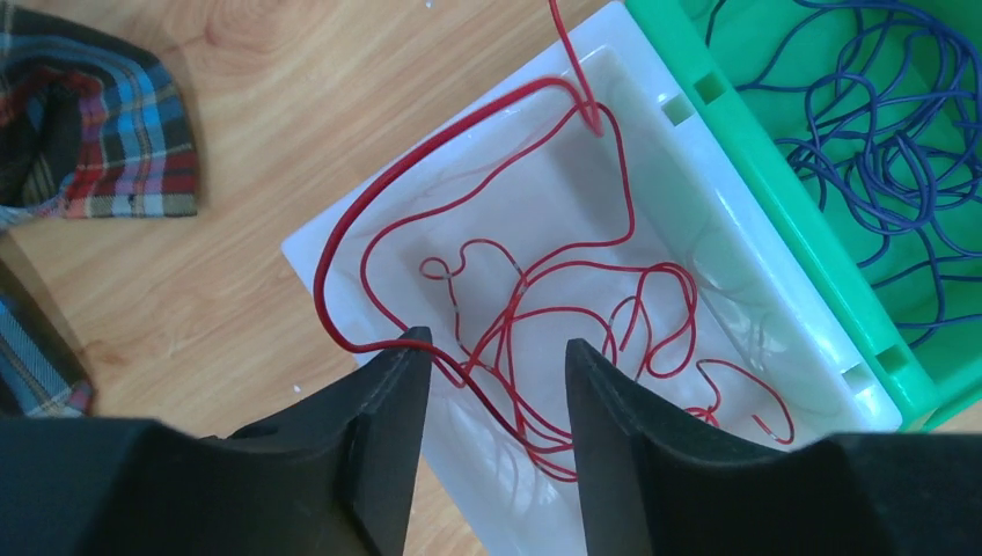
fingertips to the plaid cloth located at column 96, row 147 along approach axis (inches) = 4
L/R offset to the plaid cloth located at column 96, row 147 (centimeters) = left by 18
